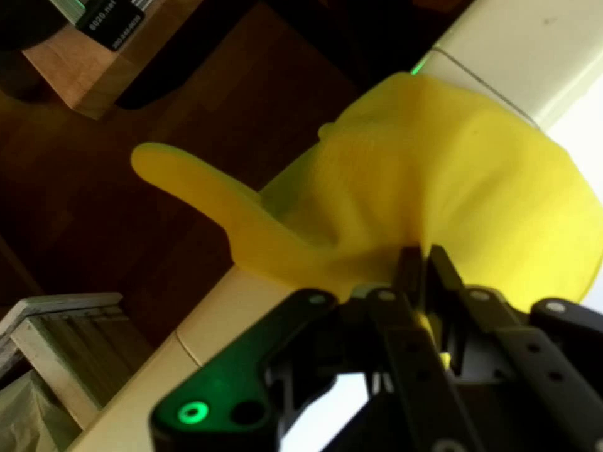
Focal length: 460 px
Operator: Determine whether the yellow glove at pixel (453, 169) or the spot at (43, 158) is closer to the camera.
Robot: The yellow glove at pixel (453, 169).
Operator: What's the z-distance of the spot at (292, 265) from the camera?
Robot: ~6.8in.
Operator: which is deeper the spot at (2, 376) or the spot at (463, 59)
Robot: The spot at (2, 376).
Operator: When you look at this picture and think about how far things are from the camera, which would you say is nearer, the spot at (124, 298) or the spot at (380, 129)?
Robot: The spot at (380, 129).
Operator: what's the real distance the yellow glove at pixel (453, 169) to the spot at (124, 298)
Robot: ~47.2in.
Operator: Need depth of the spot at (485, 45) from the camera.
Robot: ~6.5in.
